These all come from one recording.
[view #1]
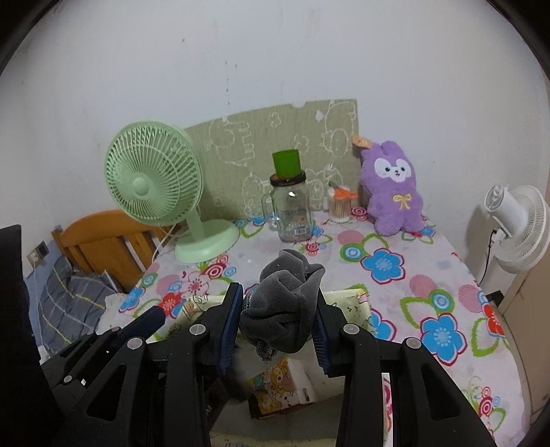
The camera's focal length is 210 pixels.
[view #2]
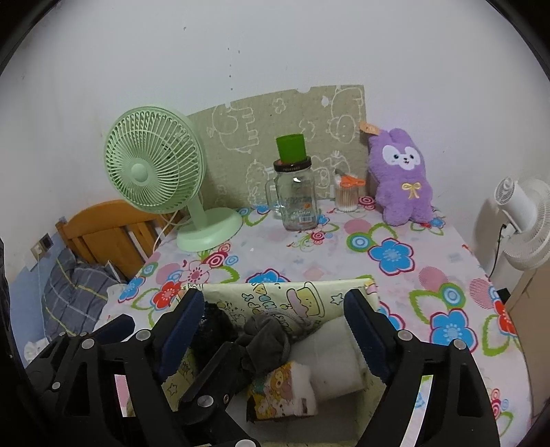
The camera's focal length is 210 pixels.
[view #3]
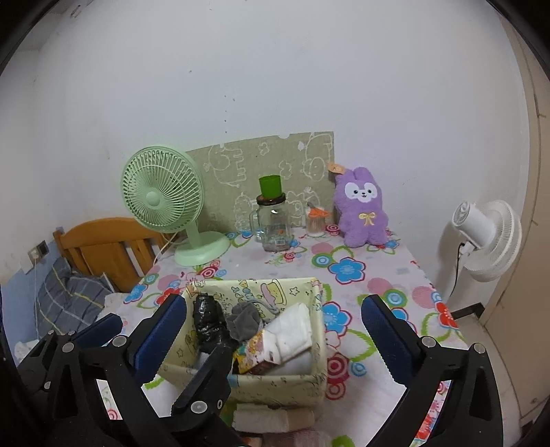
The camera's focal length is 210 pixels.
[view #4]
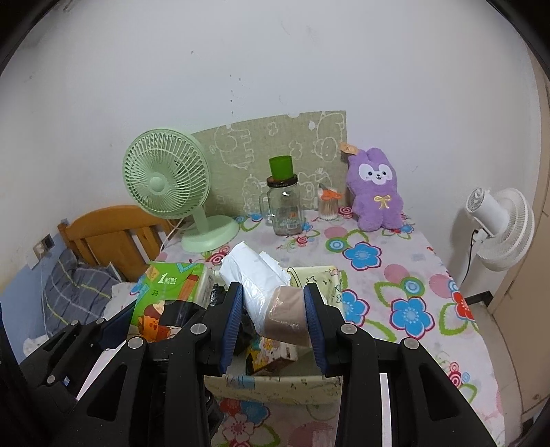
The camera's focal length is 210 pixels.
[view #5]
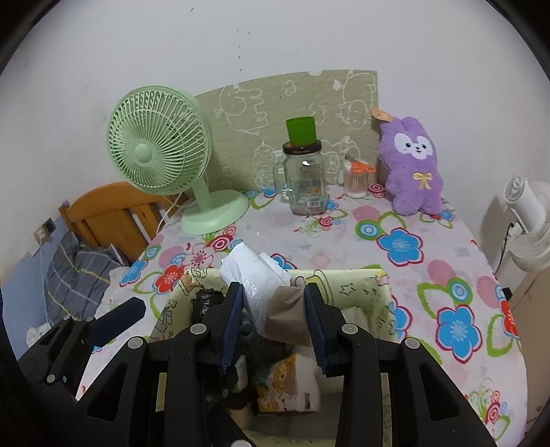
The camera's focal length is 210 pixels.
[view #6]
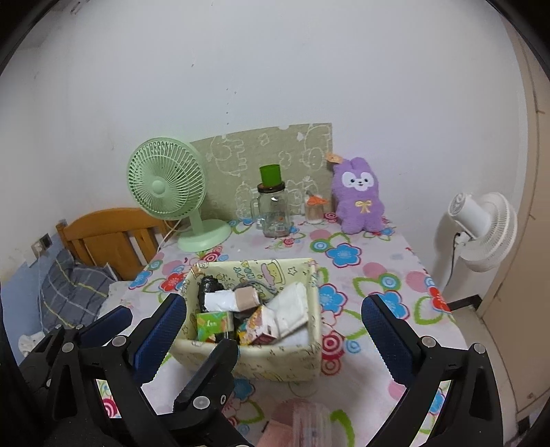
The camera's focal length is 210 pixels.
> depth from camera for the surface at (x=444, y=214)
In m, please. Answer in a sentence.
Its depth is about 0.624 meters.
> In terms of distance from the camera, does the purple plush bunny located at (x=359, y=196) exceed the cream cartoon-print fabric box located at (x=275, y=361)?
yes
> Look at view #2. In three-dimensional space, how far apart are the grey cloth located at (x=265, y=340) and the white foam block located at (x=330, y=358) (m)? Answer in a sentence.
They're about 0.061 meters apart.
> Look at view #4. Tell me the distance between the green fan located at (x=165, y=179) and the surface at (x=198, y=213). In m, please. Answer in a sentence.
It's about 0.171 meters.
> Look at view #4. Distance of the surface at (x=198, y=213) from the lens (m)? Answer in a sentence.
The surface at (x=198, y=213) sits about 0.537 meters away.
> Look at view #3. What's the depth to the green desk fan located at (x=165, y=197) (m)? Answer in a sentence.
It's 0.405 meters away.
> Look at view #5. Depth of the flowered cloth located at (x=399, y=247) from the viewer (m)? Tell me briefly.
About 0.301 meters from the camera.
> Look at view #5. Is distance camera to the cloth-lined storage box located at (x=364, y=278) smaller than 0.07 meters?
no
